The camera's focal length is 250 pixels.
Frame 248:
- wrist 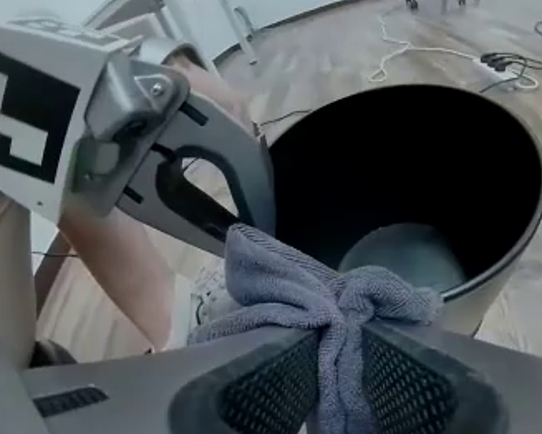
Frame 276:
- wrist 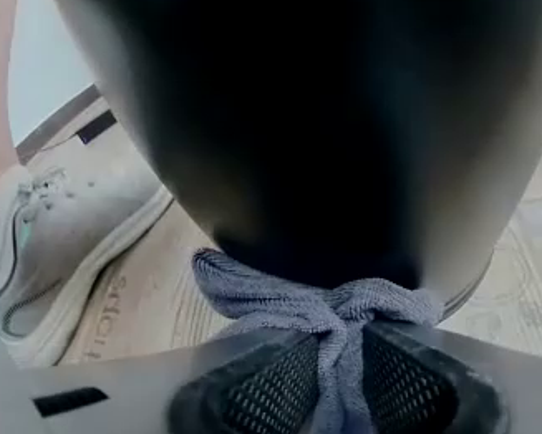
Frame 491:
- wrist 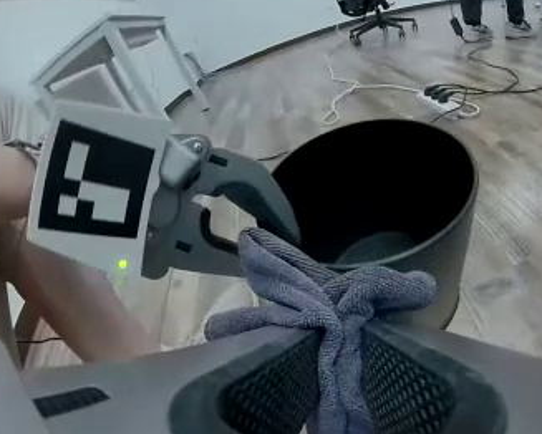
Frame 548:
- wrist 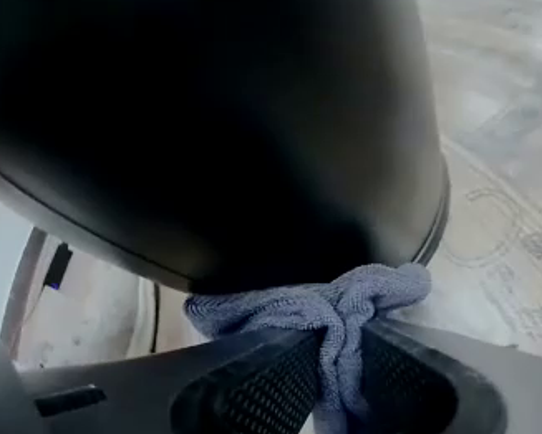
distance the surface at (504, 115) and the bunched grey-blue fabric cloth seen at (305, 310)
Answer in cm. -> 22.6 cm.
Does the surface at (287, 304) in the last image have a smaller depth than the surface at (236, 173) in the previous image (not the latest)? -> Yep.
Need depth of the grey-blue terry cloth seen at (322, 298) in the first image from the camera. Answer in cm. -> 10.5 cm.
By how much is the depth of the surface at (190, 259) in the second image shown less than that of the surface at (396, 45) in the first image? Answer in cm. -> 70.1 cm.
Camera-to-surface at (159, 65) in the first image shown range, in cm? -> 11.8 cm.
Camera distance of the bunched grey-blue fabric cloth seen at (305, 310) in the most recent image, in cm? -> 10.3 cm.
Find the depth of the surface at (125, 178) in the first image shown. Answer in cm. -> 14.5 cm.
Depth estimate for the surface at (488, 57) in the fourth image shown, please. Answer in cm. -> 17.8 cm.
